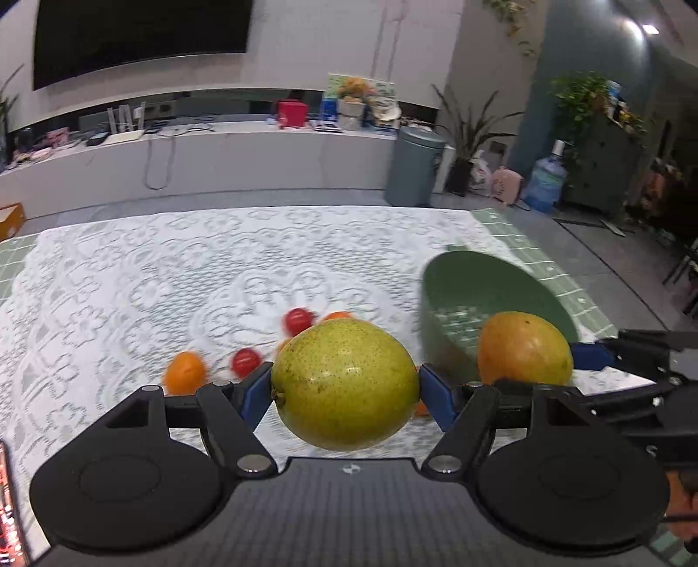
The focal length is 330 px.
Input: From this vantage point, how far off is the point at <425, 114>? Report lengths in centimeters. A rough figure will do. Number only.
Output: 178
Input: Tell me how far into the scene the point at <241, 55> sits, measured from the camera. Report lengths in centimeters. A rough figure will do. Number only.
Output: 124
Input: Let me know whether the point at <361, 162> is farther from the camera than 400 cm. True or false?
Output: False.
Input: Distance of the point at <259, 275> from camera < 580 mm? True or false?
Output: True.
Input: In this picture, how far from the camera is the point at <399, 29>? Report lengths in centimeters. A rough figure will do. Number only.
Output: 136
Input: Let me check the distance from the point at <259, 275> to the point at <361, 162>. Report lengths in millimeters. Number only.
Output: 1371
